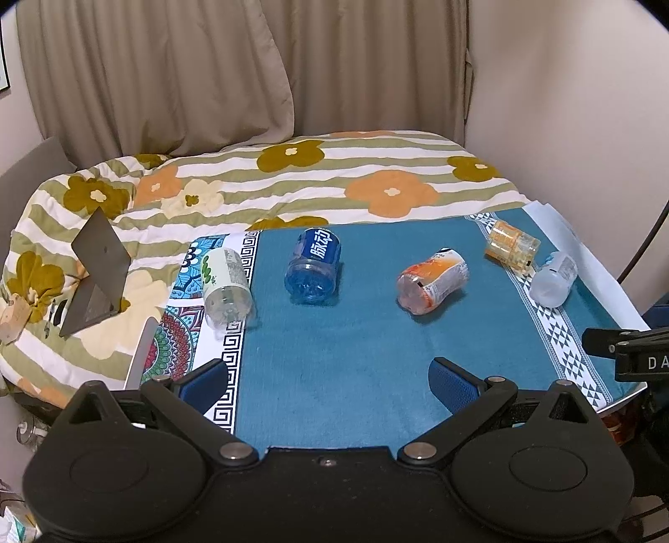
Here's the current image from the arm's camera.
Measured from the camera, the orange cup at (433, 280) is 34.6 cm away.
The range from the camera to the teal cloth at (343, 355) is 35.1 cm.
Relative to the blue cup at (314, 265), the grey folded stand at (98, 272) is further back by 24.3 cm.
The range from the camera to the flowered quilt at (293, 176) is 101.2 cm.
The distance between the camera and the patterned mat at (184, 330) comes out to 38.6 cm.
